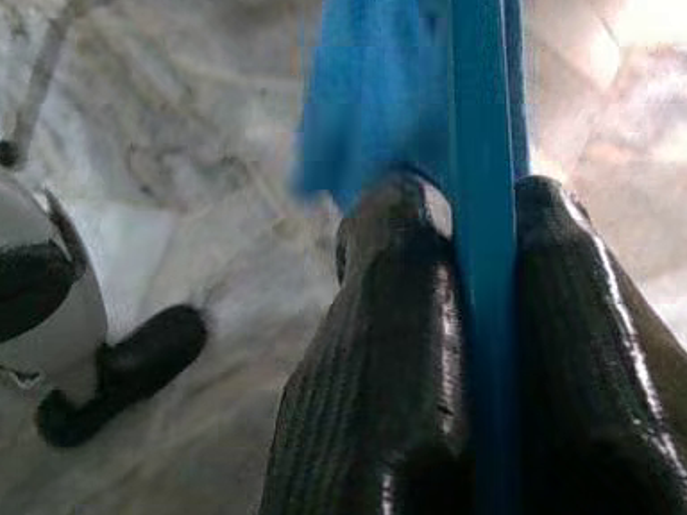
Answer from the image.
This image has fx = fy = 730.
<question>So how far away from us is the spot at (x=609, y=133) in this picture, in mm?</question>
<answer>871mm</answer>
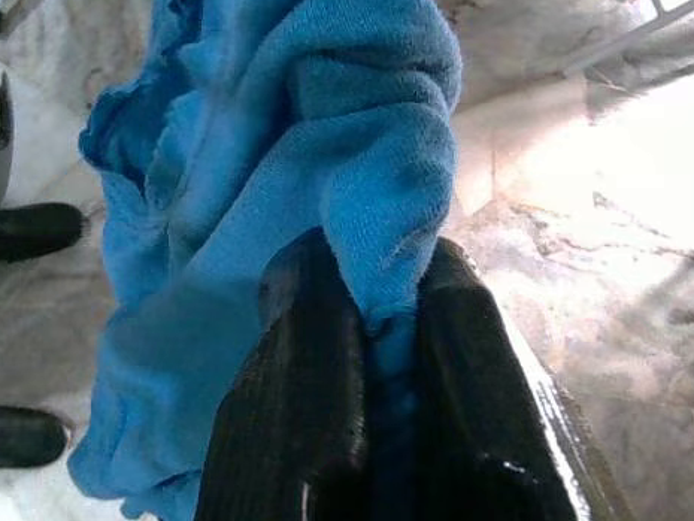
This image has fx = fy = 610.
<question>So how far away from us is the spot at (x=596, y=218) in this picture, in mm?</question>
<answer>1045mm</answer>
